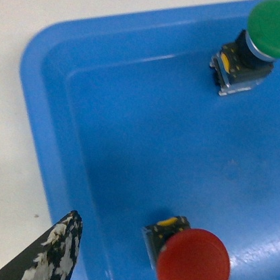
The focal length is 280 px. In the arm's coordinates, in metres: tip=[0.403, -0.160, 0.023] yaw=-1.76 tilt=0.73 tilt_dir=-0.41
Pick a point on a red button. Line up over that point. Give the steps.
Red button: pixel (193, 267)
Going straight down, the gripper lands at: (157, 212)
Error right in the image ≈ 0.008 m
Error up in the image ≈ -0.026 m
Image right, in the arm's axes = (cos(yaw), sin(yaw)) = (cos(-1.76), sin(-1.76)) = (-0.188, -0.982)
Image up, in the arm's axes = (-sin(yaw), cos(yaw)) = (0.982, -0.188)
Move = error right * image right + error up * image up = 0.008 * (-0.188, -0.982) + (-0.026) * (0.982, -0.188) = (-0.027, -0.003) m
Goal = tip + move = (0.403, -0.160) + (-0.027, -0.003) = (0.376, -0.163) m
Distance to move = sqrt((-0.027)^2 + (-0.003)^2) = 0.027 m
Lined up already (within 0.02 m)? 0.027 >= 0.02, so no
